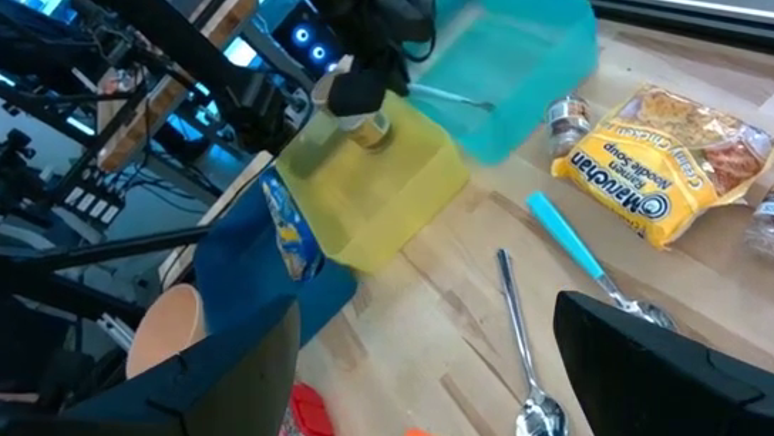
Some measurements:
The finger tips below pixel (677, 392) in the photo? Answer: no
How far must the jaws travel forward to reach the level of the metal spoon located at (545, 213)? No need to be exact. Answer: ~319 millimeters
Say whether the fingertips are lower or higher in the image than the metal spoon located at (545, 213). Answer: lower
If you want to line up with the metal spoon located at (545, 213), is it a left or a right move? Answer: right
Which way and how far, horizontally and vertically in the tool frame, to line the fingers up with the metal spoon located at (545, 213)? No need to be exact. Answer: 131 millimeters to the right and 74 millimeters down
